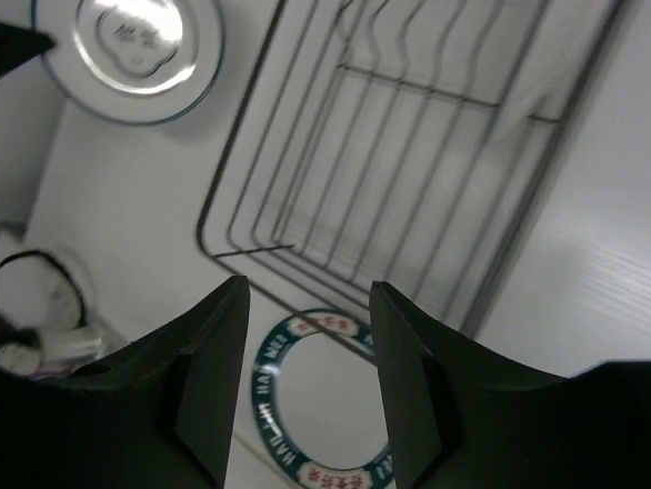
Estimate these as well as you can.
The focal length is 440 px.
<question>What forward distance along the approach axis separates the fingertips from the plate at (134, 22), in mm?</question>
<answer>Roughly 357 millimetres.</answer>
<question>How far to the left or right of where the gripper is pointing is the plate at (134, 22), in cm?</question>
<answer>Left 17.3 centimetres.</answer>
